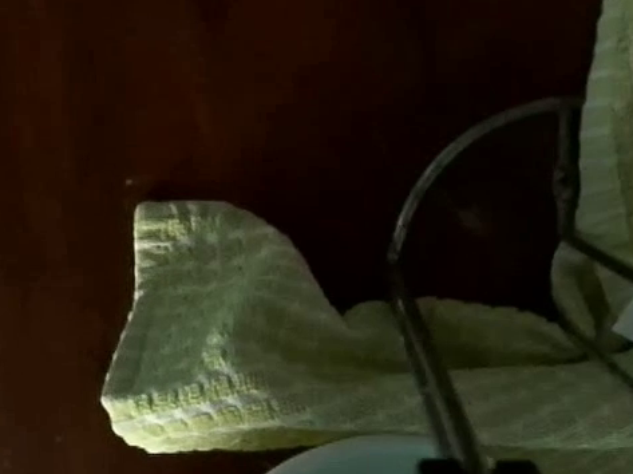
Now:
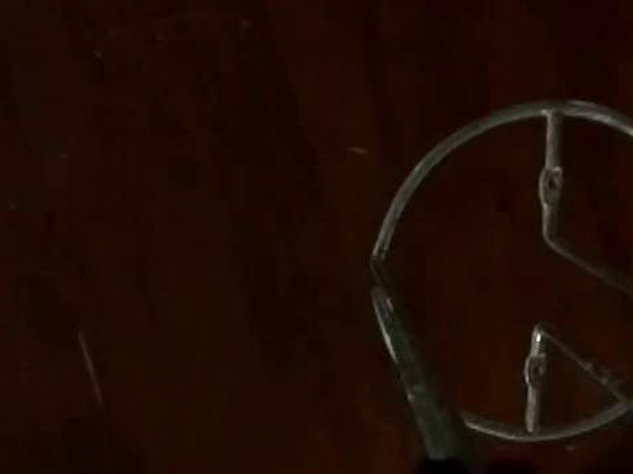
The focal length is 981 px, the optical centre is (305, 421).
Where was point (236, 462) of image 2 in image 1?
out of view
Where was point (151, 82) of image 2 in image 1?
out of view
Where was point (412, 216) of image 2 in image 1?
out of view
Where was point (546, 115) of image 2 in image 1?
out of view
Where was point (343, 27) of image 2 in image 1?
out of view
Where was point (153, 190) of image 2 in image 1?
out of view
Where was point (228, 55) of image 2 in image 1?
out of view
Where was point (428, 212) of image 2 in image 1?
out of view
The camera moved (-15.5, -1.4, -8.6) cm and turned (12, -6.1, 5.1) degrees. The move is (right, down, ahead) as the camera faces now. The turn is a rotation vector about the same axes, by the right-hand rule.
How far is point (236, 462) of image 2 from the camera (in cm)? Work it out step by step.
Match in image 1: out of view, so can't triangulate
Depth ≈ 47.4 cm
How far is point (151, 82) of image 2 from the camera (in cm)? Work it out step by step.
Match in image 1: out of view, so can't triangulate
Depth ≈ 45.3 cm
